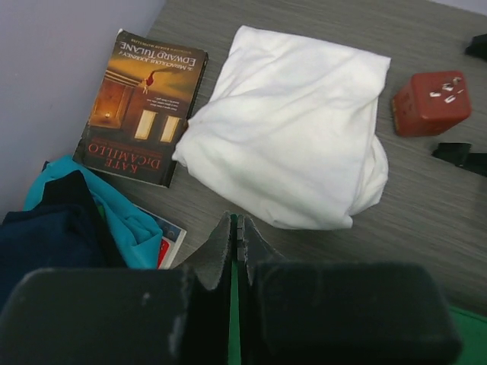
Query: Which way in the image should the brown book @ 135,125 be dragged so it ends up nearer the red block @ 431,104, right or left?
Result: Right.
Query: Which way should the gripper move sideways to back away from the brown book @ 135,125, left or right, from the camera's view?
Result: Right.
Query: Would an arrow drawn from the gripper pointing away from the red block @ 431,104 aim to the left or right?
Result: Left.
